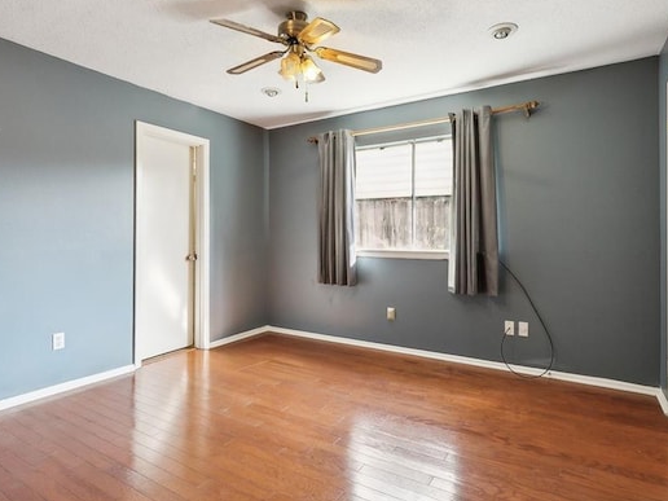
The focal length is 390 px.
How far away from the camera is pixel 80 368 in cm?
319

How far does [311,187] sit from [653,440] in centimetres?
361

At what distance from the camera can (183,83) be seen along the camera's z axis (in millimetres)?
3452

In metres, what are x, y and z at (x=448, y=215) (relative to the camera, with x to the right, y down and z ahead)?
(1.08, -0.33, 3.62)

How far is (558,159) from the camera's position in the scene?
3.08 m

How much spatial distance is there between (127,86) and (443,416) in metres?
3.61

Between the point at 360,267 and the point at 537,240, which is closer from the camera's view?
the point at 537,240

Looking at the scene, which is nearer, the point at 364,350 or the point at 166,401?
the point at 166,401

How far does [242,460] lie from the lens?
6.77ft

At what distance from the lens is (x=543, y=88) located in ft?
10.3

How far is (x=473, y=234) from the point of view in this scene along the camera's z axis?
329 centimetres

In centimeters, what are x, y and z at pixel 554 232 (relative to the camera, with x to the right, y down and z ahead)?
(180, -15, 310)

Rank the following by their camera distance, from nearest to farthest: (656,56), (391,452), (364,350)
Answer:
(391,452), (656,56), (364,350)

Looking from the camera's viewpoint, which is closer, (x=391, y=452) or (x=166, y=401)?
(x=391, y=452)

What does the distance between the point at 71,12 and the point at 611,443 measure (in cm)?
395

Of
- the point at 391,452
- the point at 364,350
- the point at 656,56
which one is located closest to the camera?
the point at 391,452

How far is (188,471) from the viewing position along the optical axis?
1.97 metres

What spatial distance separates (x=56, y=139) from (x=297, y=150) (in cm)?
230

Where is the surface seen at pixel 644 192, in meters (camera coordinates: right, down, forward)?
(2.26, -0.42, 2.74)

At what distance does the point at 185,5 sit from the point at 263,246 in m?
2.92

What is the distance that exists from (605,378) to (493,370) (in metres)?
0.81

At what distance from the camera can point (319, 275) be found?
425cm

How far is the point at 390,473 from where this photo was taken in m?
1.92
